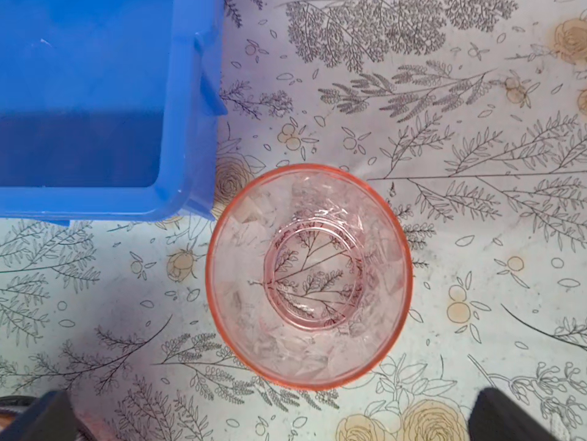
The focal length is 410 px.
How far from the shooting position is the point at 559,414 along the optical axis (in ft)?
0.785

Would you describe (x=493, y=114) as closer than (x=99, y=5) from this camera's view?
Yes

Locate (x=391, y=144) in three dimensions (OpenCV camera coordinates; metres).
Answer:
(0.062, -0.047, 0.265)

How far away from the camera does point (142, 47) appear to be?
28.1 cm

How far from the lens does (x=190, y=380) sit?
258 mm

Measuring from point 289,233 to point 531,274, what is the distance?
0.464 ft

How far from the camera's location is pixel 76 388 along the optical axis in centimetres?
26.3

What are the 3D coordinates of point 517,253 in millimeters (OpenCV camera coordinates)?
(130, 17, 250)

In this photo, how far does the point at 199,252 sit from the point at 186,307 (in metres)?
0.033

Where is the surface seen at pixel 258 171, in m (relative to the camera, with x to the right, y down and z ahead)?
(-0.024, -0.031, 0.269)

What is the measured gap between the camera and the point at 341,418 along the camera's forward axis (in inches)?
9.77

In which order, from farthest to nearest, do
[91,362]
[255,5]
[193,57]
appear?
[255,5], [91,362], [193,57]

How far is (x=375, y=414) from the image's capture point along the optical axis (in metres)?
0.247

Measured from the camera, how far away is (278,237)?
0.855ft

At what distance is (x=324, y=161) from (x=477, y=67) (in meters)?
0.114

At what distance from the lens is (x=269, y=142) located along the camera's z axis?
0.271 meters

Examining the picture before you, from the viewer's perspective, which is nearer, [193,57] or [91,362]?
[193,57]

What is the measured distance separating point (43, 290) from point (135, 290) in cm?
6.5

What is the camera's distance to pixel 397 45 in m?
0.272

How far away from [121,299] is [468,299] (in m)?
0.214

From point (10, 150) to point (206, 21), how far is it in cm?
19.6

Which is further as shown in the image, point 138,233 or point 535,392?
point 138,233

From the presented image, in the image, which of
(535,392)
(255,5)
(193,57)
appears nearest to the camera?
(193,57)
